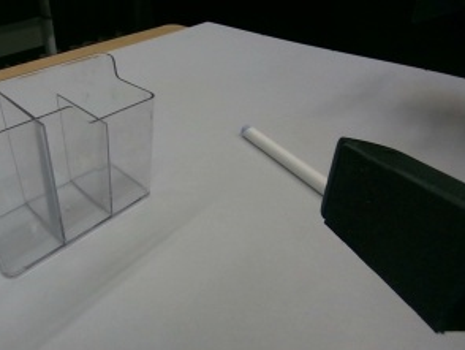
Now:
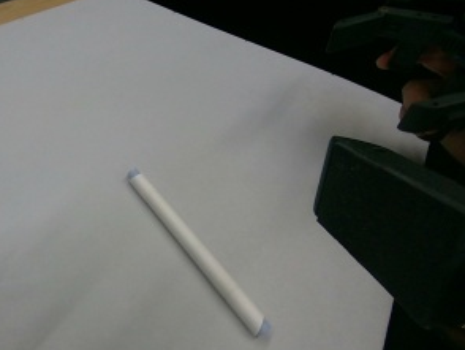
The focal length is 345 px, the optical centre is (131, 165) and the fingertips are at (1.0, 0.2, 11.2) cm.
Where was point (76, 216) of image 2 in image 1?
[203, 153]
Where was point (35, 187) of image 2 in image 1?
[168, 136]
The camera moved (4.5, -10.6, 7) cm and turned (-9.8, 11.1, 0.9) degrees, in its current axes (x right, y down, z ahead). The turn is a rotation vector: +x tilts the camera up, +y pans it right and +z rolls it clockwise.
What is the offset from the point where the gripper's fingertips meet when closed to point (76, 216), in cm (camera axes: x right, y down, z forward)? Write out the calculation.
In image 1: (203, 153)
Lens distortion: small
With the camera's turn undone = (203, 153) rotated by (9.8, -11.1, -0.9) degrees = (135, 93)
Shift in y = 93 - 216 = -123 px
Pixels from centre = 93 - 165 = -72 px
Depth = (focal length * move down - pixels from centre * move ahead) / shift = (345 * (-10.6) - (-72) * 7) / (-123) = (-3657 - (-504)) / (-123) = -3153 / (-123) = 25.6 cm
Right of the camera = (x - centre x) * depth / focal length = (76 - 131) * 25.6 / 345 = -4.1 cm
Down from the camera = (y - centre y) * depth / focal length = (216 - 165) * 25.6 / 345 = 3.8 cm
Offset = (right, down, depth) - fingertips = (-4.1, 3.8, 25.6) - (1.0, 0.2, 11.2) = (-5.1, 3.6, 14.4) cm
If I closed now, would that point be between the fingertips? no
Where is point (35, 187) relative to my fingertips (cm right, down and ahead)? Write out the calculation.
In image 1: (168, 136)
Lens distortion: small
With the camera's turn undone = (168, 136) rotated by (9.8, -11.1, -0.9) degrees = (100, 75)
Shift in y = 75 - 187 = -112 px
Pixels from centre = 75 - 165 = -90 px
Depth = (focal length * move down - pixels from centre * move ahead) / shift = (345 * (-10.6) - (-90) * 7) / (-112) = (-3657 - (-630)) / (-112) = -3027 / (-112) = 27.0 cm
Right of the camera = (x - centre x) * depth / focal length = (35 - 131) * 27.0 / 345 = -7.5 cm
Down from the camera = (y - centre y) * depth / focal length = (187 - 165) * 27.0 / 345 = 1.7 cm
Offset = (right, down, depth) - fingertips = (-7.5, 1.7, 27.0) - (1.0, 0.2, 11.2) = (-8.5, 1.5, 15.8) cm
If I closed now, would that point be between the fingertips? no
